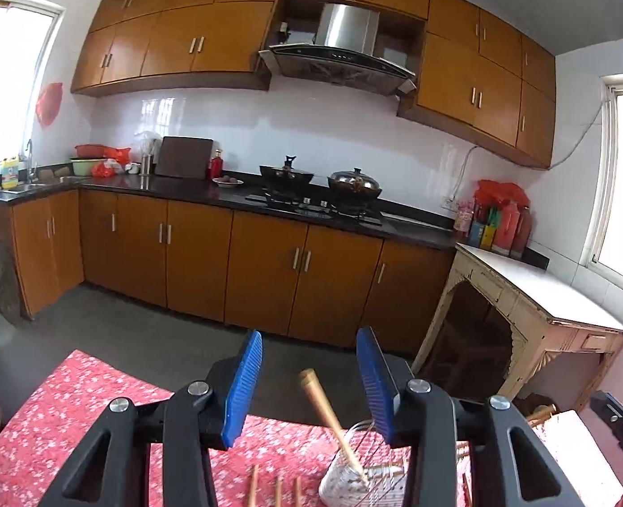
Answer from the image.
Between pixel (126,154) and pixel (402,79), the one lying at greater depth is pixel (126,154).
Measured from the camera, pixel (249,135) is 1.71 meters away.
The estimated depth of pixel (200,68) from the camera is 1.24 meters.
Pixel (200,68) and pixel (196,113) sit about 0.47 meters from each other.
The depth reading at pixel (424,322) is 1.45 meters.
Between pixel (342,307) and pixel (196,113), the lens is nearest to pixel (342,307).
